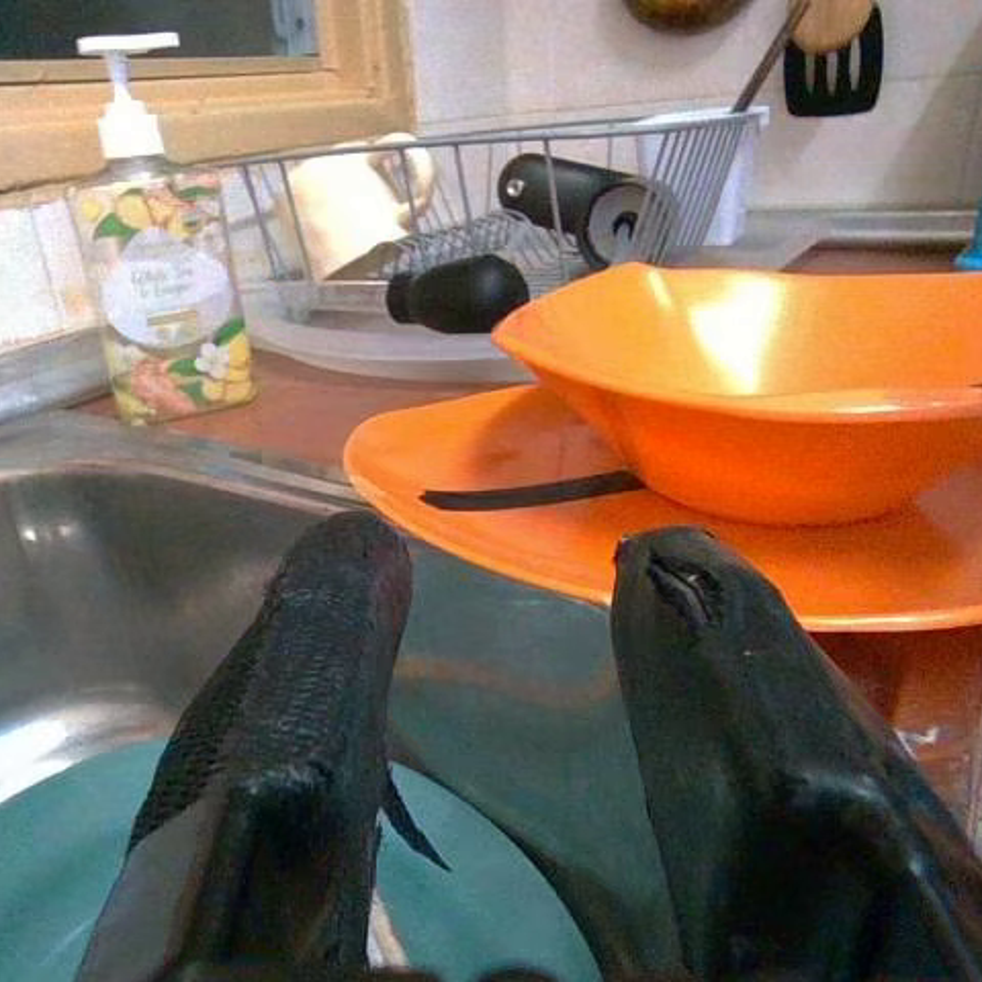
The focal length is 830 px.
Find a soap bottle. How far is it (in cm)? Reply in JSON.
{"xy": [150, 215], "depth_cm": 40.1}
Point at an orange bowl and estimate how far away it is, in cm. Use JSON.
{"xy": [778, 418], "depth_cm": 19.9}
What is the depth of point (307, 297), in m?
0.533
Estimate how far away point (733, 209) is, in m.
0.629
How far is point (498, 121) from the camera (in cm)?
86.3
